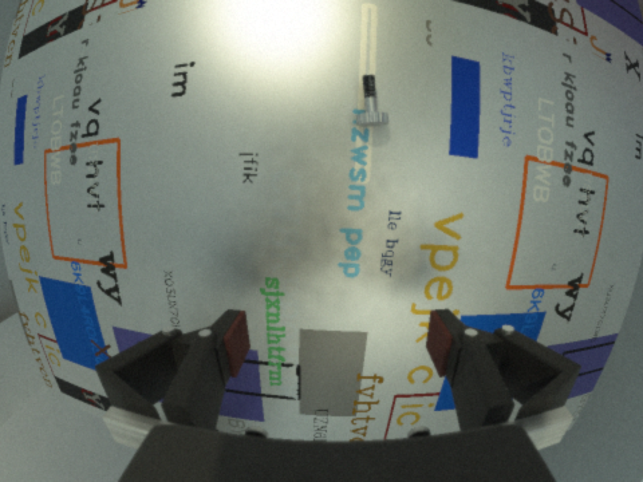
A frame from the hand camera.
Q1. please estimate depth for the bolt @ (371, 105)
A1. 121 millimeters

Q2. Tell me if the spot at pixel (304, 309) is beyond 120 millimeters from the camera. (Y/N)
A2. Y

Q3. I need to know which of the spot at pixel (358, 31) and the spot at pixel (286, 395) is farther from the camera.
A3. the spot at pixel (286, 395)

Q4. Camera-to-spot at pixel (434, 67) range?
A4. 124 millimeters

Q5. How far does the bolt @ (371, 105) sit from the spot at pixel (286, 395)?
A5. 169 millimeters

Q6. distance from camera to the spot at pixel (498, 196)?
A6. 138 millimeters

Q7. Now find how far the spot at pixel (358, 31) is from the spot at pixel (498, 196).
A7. 109 millimeters

